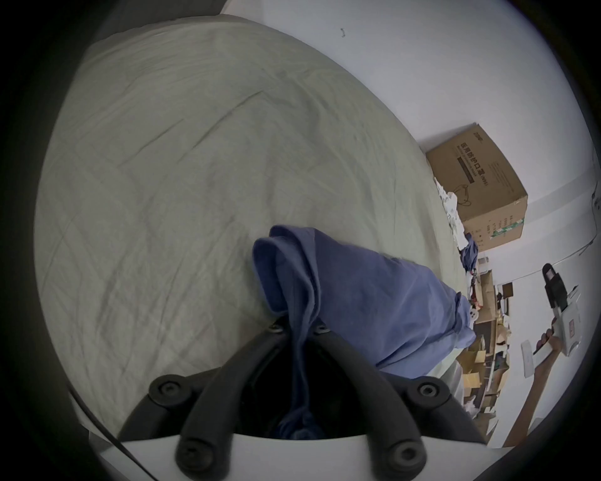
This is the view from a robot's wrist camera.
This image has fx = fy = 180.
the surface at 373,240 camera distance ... 18.8 cm.
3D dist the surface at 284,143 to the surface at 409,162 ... 48.9 cm.
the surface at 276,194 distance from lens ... 13.3 cm.
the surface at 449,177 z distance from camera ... 76.3 cm.
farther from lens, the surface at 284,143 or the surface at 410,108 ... The surface at 410,108.
